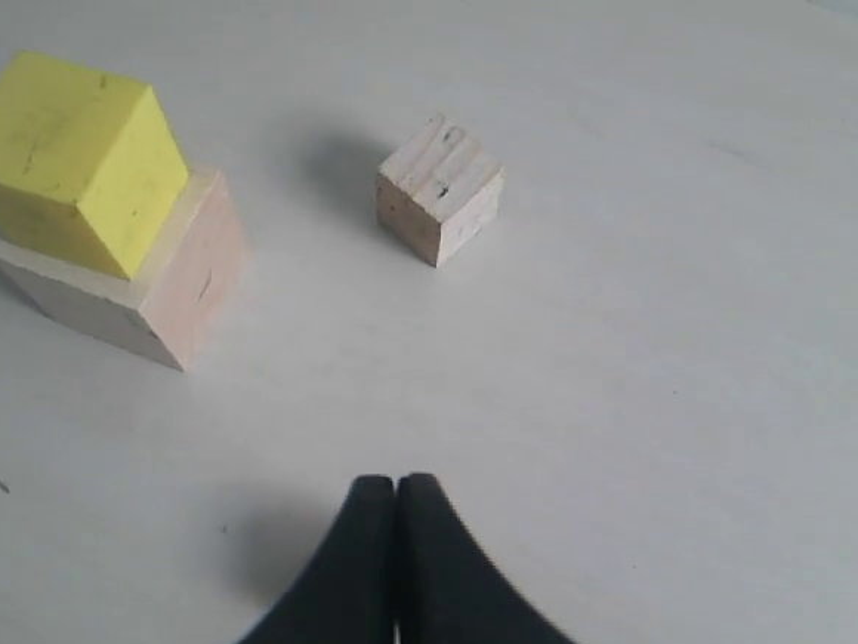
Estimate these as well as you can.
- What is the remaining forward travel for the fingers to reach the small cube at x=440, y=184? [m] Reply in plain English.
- 0.277m in the pointing direction.
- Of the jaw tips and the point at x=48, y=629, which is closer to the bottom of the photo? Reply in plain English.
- The point at x=48, y=629 is closer to the bottom edge than the jaw tips.
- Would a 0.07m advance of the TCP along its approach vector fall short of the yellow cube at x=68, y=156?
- yes
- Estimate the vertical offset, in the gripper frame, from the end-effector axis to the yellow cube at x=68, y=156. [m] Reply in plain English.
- Just 0.037m up.
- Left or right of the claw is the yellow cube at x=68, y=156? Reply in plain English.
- Should be left.
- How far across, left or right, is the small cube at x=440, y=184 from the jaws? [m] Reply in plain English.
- 0.029m to the right, more or less.
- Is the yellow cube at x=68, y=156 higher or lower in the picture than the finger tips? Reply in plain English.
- In the picture, the yellow cube at x=68, y=156 appears higher than the finger tips.
